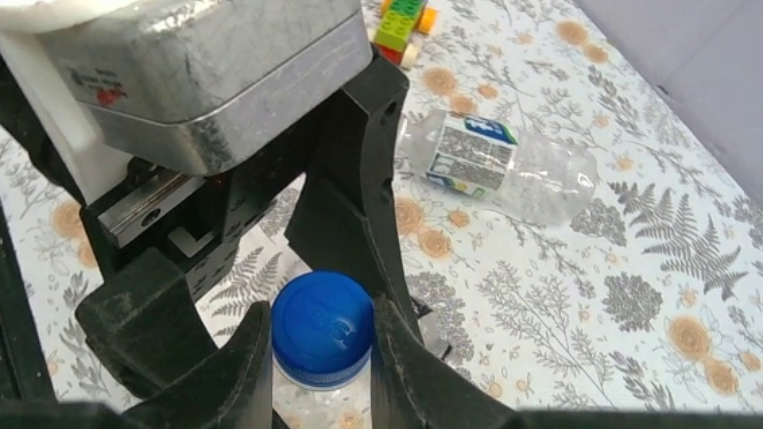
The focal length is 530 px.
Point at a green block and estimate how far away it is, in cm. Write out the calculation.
Position in the image: (395, 26)
Endpoints: (387, 48), (402, 14)
Size in the image = √((402 - 387)² + (48 - 14)²) = 37 px
Physical size ≈ 3.9 cm
Depth = focal length · physical size / size in the image = 530 · 3.9 / 37 = 55.9 cm
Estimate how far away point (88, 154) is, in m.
0.11
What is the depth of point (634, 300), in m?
0.50
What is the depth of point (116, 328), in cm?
10.8
